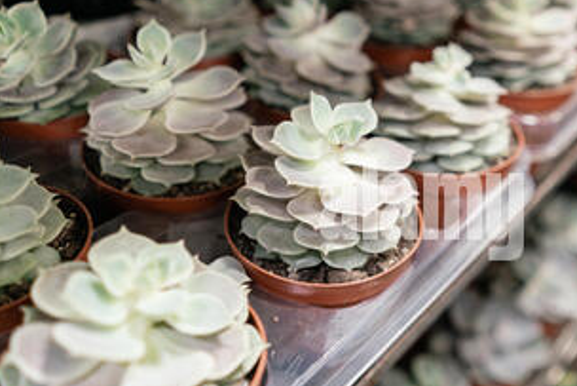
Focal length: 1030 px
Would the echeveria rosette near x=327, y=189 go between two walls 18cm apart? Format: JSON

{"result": true}

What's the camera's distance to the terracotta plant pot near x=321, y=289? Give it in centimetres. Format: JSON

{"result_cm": 54.1}

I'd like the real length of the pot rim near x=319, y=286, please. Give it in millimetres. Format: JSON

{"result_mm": 97}

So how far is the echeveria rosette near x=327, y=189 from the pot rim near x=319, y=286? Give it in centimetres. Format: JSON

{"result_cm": 5.2}

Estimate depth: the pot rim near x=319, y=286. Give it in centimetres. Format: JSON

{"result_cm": 54.0}

